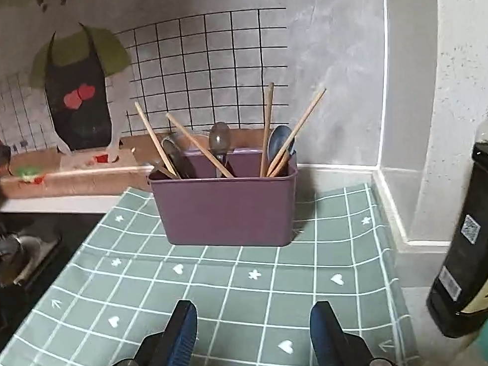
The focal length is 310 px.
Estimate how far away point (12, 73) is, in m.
0.45
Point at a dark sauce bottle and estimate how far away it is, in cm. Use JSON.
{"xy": [479, 244], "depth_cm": 20.7}
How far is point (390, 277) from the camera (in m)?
0.31
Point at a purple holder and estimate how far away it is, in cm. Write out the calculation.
Position in the image: (247, 208)
Edge pixels: (153, 196), (294, 198)
Size in pixels = √((294 - 153)² + (198 - 196)²) = 141 px
Real size ≈ 18.1 cm
Distance from the camera = focal length × real size / size in pixels = 310 × 18.1 / 141 = 39.8 cm
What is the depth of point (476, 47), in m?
0.18
